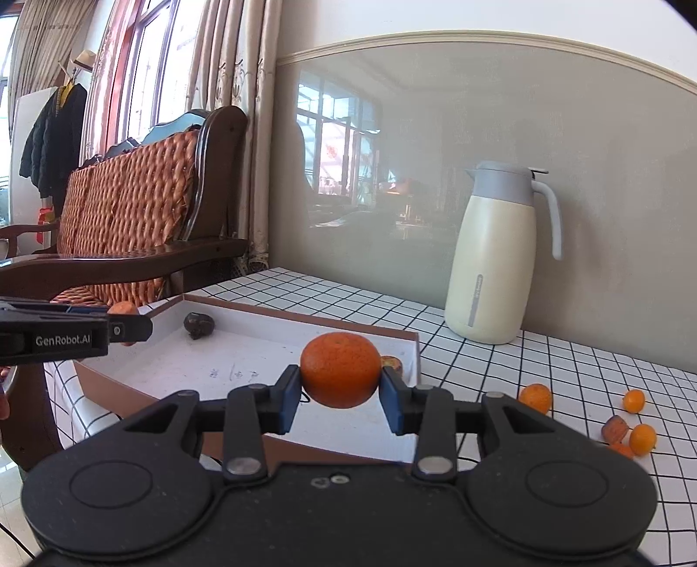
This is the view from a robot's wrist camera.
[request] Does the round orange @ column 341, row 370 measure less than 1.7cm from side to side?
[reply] Nope
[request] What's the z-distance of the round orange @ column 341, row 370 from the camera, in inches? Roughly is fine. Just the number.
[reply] 5
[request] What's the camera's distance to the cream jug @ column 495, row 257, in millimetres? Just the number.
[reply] 424
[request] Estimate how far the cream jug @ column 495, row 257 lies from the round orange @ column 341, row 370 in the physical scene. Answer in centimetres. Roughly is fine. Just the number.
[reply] 37
